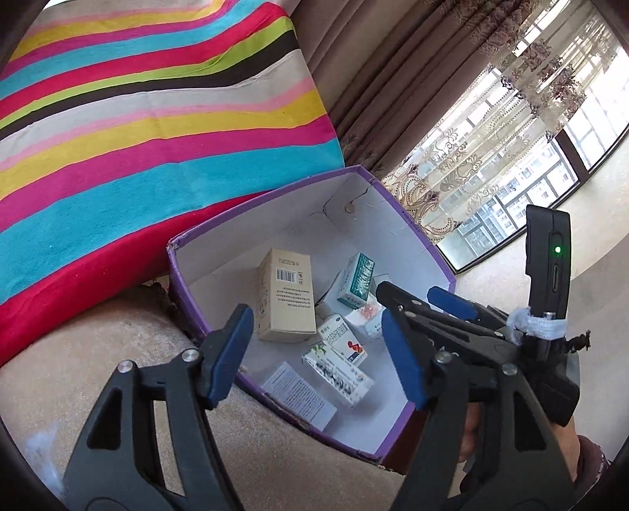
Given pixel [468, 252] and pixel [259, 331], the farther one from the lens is pixel [468, 252].
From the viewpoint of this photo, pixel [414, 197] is 102 cm away.
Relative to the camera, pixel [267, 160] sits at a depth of 27 cm.
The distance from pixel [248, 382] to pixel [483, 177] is 108 cm.
